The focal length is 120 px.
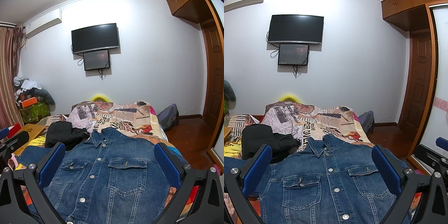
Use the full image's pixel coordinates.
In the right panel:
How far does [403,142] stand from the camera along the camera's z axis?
5.658 feet

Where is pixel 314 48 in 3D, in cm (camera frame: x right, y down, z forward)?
(-26.9, -85.4, 143.6)

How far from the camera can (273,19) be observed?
1.05 m

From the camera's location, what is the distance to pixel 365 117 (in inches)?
68.63

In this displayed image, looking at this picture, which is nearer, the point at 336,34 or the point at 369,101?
the point at 336,34

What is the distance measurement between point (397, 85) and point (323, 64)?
4.782 ft

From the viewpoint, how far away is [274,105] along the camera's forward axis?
819 mm

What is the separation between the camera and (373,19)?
1498mm

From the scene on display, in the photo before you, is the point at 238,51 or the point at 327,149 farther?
the point at 238,51

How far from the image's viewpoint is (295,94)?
61.95 inches

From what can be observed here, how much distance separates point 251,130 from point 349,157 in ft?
1.66

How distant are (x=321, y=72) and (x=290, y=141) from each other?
4.177 feet

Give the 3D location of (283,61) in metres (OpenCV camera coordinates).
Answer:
(-0.641, -0.640, 1.306)

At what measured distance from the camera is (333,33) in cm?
142.9

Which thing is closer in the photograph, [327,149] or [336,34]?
[327,149]

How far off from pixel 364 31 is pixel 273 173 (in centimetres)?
202.4

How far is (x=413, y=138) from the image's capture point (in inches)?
71.31
